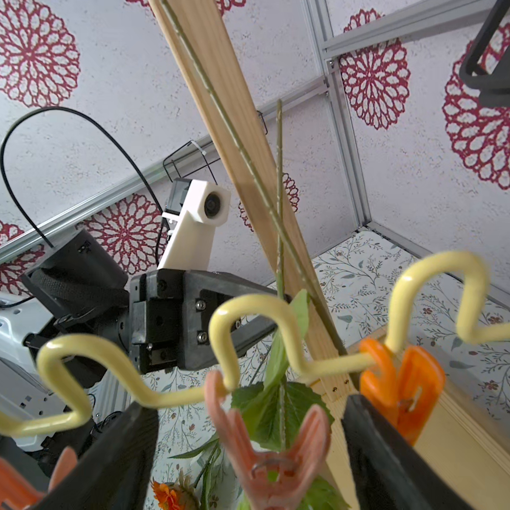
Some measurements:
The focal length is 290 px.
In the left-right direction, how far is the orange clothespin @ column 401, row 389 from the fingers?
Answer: Right: 1.9 in
